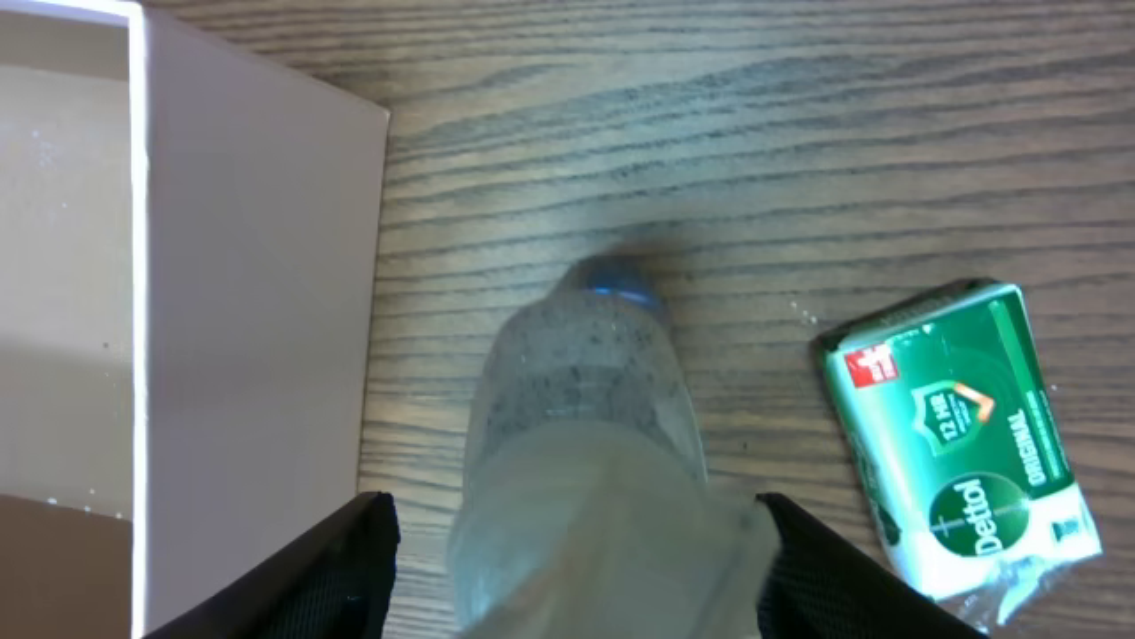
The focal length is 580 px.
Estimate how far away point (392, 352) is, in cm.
21.7
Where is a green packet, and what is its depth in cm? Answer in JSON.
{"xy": [931, 370], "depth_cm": 16.7}
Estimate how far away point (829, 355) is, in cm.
17.8
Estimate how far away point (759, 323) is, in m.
0.20
